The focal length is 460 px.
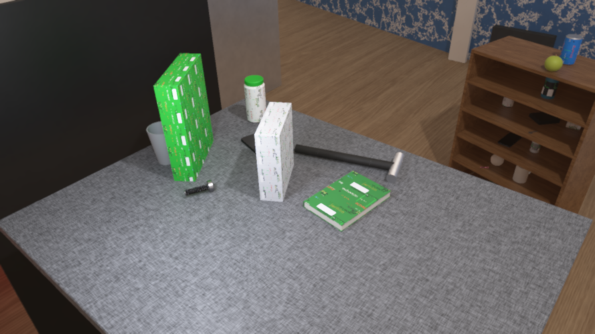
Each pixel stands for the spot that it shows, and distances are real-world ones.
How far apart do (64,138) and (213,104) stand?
0.572 meters

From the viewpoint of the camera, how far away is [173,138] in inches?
44.22

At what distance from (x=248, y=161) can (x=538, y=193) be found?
5.559 ft

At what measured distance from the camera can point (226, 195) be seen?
3.753 feet

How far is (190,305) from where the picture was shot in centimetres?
86.4

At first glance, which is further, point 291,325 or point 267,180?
point 267,180

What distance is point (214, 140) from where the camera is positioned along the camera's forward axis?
4.485 feet

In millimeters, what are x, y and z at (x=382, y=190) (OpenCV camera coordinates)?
(209, 58, 1114)

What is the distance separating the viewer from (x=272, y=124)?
1052 millimetres

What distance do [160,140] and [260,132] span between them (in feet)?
1.104

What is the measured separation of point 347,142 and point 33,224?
2.755ft

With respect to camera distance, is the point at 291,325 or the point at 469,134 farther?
the point at 469,134

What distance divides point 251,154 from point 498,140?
163.3 cm

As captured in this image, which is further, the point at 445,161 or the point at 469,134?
the point at 445,161

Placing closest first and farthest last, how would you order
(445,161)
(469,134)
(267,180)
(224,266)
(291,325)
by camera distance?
(291,325)
(224,266)
(267,180)
(469,134)
(445,161)

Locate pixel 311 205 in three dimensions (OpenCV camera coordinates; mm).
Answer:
(32, 92, 1073)

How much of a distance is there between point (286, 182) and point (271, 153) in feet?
0.443

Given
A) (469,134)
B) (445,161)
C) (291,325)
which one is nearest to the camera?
(291,325)

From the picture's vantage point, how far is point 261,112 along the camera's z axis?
4.687 ft

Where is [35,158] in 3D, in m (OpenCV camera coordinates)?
(-0.745, -0.025, 1.294)

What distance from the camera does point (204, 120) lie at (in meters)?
1.259

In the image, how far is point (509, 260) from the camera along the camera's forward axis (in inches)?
37.04

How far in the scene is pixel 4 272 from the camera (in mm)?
1343
